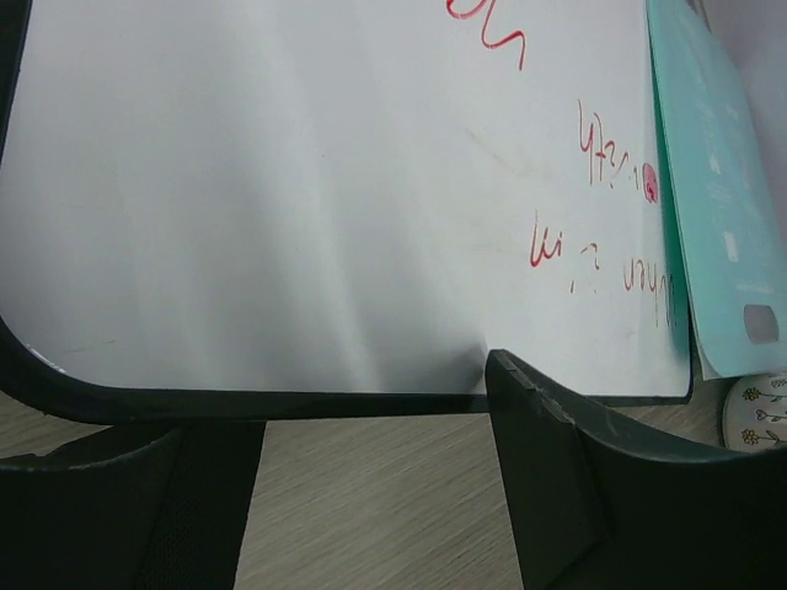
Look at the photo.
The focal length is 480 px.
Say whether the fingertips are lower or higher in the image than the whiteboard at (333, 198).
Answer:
lower
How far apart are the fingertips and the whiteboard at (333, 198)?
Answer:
approximately 5.0 cm
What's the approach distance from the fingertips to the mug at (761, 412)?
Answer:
approximately 7.5 cm
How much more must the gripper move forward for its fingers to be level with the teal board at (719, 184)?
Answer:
approximately 21.4 cm
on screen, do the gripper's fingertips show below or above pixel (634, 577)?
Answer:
above
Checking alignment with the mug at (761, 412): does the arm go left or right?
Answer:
right
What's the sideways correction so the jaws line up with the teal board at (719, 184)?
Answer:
right 25.2 cm
